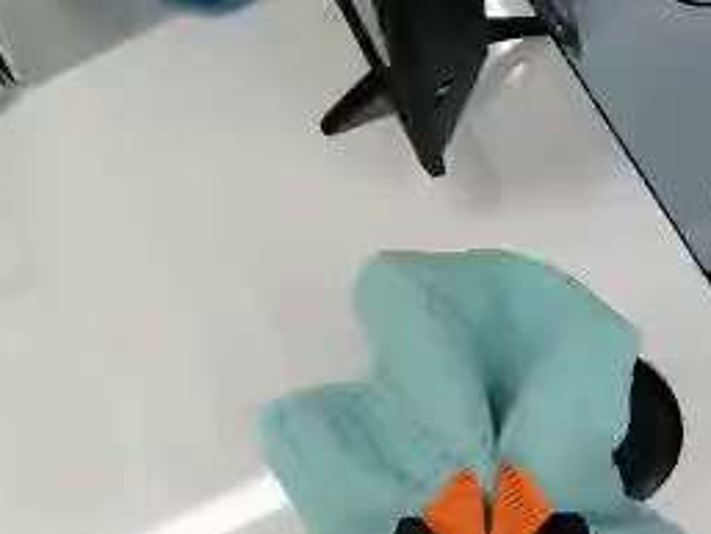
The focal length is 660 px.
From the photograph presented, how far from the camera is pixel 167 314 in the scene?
0.422 m

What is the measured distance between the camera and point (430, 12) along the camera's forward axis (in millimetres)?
283

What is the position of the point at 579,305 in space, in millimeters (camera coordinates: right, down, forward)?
(80, 13, 229)

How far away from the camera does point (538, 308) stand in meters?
0.226

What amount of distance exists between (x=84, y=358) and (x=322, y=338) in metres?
0.143

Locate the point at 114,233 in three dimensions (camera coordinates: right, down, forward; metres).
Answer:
(-0.144, -0.017, 0.450)

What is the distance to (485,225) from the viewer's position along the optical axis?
1.302 ft

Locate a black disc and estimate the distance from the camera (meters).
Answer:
(657,433), 0.327 meters

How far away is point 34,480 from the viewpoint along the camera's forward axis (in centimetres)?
40.4

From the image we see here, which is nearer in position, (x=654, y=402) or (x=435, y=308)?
(x=435, y=308)

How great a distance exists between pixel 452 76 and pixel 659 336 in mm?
176

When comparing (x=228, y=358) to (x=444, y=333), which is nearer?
(x=444, y=333)

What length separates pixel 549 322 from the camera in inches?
8.84

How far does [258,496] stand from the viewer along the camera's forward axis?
0.370 meters

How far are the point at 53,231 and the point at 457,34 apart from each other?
283 mm

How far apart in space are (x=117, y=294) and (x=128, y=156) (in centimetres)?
9.1

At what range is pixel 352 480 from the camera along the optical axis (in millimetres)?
207

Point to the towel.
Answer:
(474,347)

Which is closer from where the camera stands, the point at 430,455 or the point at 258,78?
the point at 430,455
